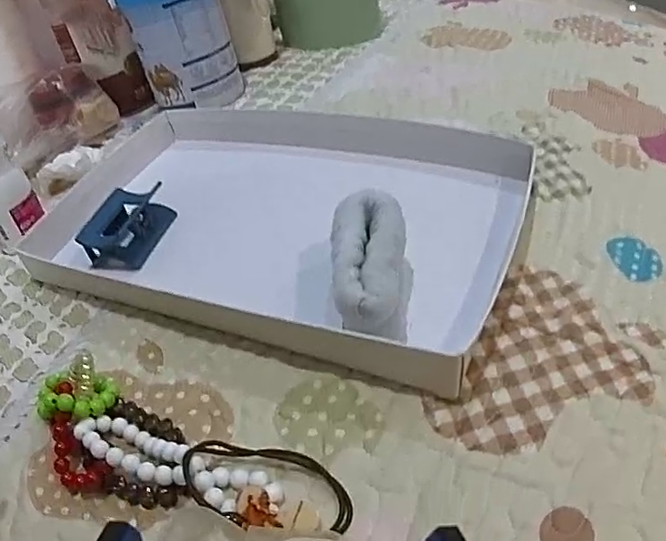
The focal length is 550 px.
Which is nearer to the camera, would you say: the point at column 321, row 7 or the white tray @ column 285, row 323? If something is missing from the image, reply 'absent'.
the white tray @ column 285, row 323
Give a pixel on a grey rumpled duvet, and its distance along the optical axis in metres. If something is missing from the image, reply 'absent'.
absent
